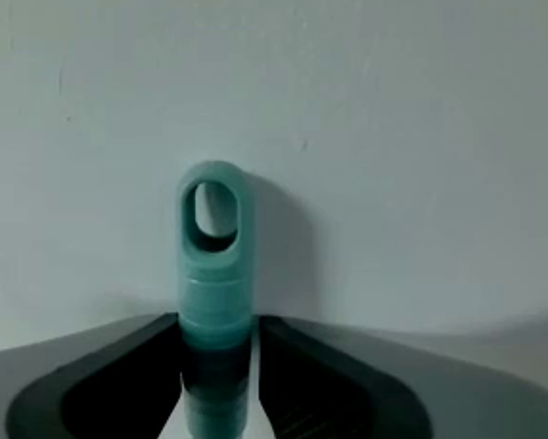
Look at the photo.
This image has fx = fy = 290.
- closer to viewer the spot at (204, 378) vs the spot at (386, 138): spot at (386, 138)
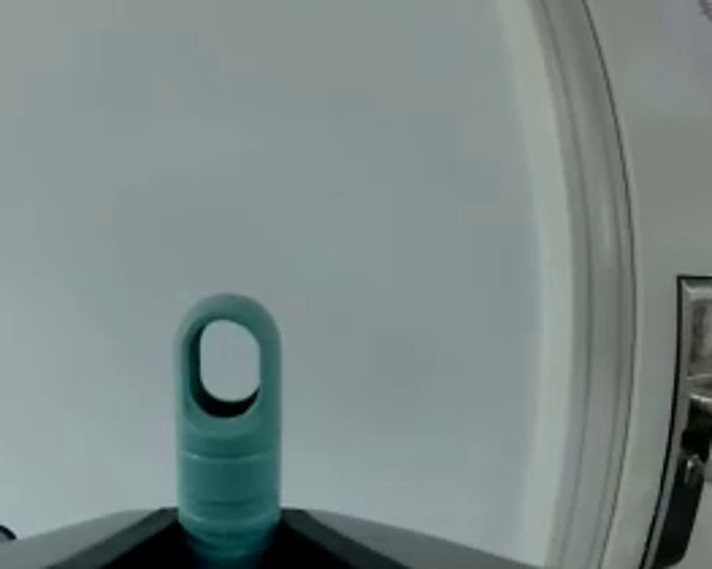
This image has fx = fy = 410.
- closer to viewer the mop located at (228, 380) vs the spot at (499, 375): mop located at (228, 380)
